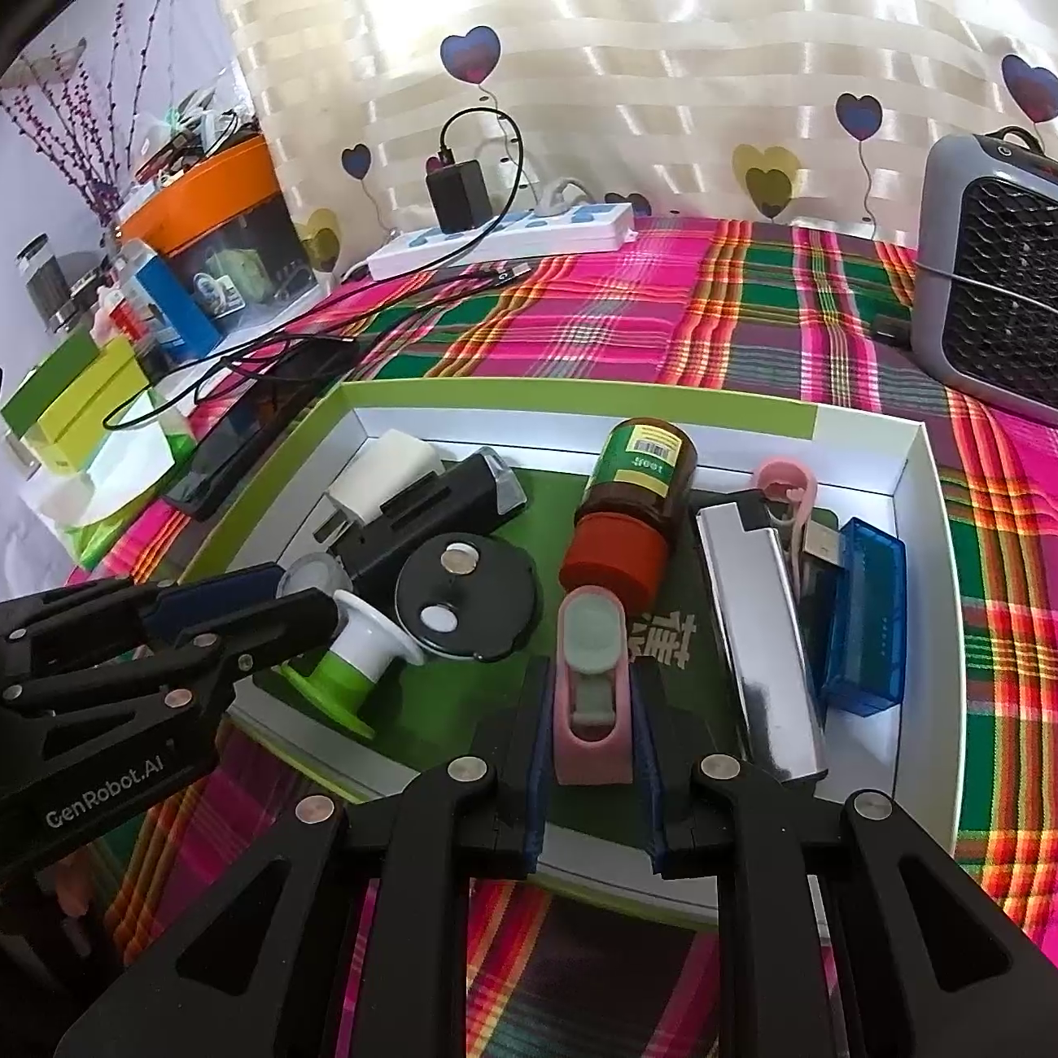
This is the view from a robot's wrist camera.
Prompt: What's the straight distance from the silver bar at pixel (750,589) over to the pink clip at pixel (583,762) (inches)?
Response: Approx. 2.3 inches

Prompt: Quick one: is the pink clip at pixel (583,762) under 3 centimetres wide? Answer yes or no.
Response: Yes

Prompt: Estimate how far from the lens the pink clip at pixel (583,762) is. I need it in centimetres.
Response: Approx. 10.3 centimetres

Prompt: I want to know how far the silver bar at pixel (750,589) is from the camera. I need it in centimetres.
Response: Approx. 12.0 centimetres

